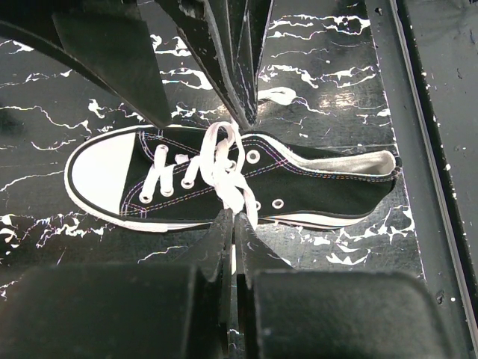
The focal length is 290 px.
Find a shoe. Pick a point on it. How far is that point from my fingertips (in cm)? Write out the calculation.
Where the fingertips would meet: at (236, 220), depth ≈ 14.9 cm
Shoe: at (135, 177), depth ≈ 21.9 cm
Ahead = object depth - fingertip depth = 21.9 - 14.9 = 7.0 cm
Right of the fingertips ≈ -7.7 cm
Down from the fingertips ≈ -2.3 cm
Distance = √(ahead² + right² + down²) = √(7.0² + (-7.7)² + (-2.3)²) = 10.7 cm
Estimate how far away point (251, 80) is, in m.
0.15
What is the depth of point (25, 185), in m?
0.26
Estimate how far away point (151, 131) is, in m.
0.24
